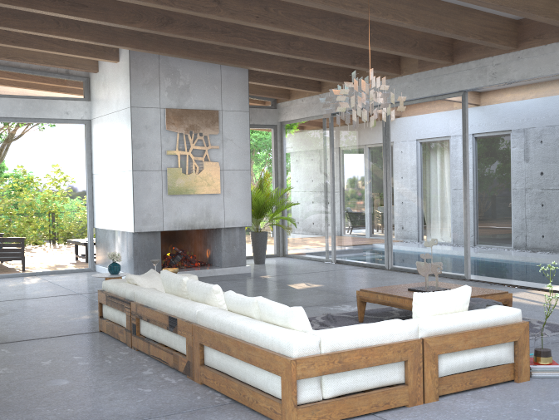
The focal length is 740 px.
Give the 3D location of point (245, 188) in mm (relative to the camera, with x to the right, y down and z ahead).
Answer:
(-565, -359, 12232)

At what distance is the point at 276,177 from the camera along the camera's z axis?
1497 centimetres

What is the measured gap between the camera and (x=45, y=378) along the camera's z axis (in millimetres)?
5590

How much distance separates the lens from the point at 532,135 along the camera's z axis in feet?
48.4

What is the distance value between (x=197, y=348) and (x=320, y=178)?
8.74 metres

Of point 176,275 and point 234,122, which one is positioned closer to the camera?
point 176,275

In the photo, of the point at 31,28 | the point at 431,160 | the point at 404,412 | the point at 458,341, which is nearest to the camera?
the point at 404,412

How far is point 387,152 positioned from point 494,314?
733cm

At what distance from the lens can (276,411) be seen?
14.3 ft

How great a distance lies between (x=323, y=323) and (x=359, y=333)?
9.70 ft

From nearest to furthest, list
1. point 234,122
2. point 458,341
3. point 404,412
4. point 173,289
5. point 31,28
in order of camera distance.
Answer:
point 404,412
point 458,341
point 173,289
point 31,28
point 234,122

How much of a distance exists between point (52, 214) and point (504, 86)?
936cm

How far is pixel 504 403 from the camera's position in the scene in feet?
15.3

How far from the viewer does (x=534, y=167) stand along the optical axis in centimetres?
1472

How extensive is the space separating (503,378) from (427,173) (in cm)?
654

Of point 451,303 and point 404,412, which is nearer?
point 404,412

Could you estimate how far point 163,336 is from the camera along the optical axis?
5.94 meters

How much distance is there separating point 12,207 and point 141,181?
266cm

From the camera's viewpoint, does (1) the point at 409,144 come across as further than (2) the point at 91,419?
Yes

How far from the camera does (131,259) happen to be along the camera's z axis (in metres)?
11.5

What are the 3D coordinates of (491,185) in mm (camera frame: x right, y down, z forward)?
(4556, -536, 15817)

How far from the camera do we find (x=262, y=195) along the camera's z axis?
541 inches

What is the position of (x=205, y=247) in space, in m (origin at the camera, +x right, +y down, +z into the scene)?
(-1.28, 0.64, 12.72)
